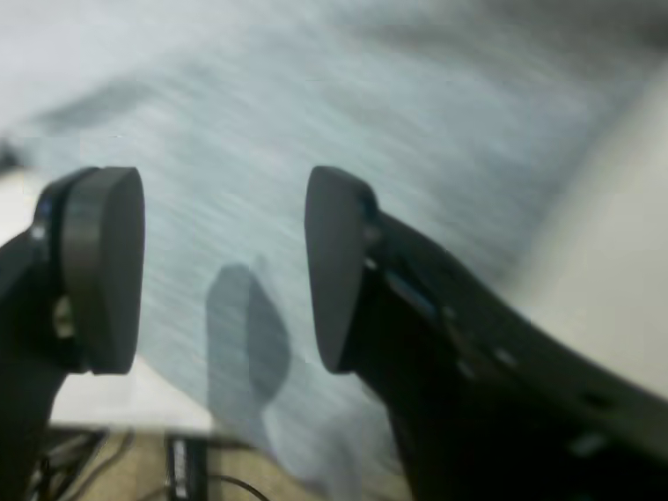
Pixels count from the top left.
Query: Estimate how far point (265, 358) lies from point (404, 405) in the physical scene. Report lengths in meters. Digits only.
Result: 0.099
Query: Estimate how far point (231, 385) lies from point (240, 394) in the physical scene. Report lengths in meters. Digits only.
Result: 0.005
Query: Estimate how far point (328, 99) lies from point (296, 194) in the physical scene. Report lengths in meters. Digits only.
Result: 0.037
